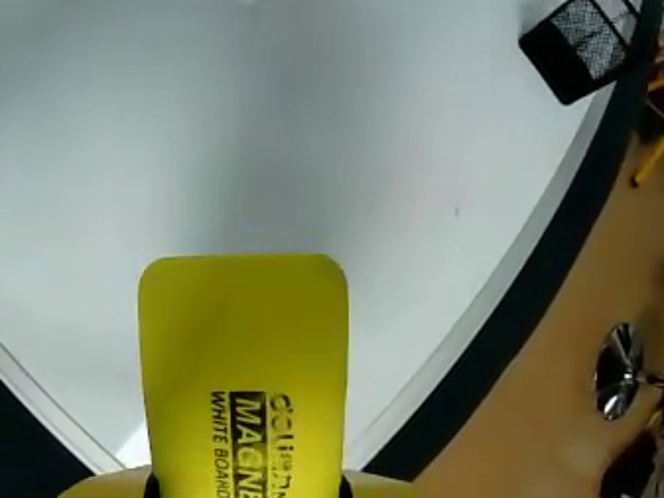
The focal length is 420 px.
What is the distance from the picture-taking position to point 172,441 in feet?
0.269

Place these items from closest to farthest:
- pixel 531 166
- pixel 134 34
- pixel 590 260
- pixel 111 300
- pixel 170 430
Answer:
pixel 170 430 < pixel 111 300 < pixel 134 34 < pixel 531 166 < pixel 590 260

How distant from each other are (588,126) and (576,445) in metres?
0.287

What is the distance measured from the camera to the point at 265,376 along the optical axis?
0.086 m

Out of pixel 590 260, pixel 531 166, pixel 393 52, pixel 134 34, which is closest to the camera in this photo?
pixel 134 34

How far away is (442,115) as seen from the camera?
0.279 metres

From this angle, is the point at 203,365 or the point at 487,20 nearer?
the point at 203,365

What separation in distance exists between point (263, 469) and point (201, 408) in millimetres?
20

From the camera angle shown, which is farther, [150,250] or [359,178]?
[359,178]

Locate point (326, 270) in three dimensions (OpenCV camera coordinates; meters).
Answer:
(-0.001, 0.005, 0.092)

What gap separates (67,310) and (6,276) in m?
0.048

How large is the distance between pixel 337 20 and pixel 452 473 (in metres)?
0.335

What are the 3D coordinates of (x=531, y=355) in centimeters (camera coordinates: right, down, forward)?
(15.9, 7.6, 29.1)

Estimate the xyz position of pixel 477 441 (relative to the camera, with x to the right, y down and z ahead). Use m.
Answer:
(0.115, 0.138, 0.274)

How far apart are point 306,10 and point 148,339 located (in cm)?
26.3

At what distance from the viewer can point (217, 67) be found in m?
0.242

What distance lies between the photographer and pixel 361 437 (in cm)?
24.1

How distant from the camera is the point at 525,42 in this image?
0.310 meters

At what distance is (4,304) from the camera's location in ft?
0.628

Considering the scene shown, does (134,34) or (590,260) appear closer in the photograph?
(134,34)

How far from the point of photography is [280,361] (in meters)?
0.087

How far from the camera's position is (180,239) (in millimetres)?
225

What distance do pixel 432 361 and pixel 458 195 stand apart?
111 millimetres
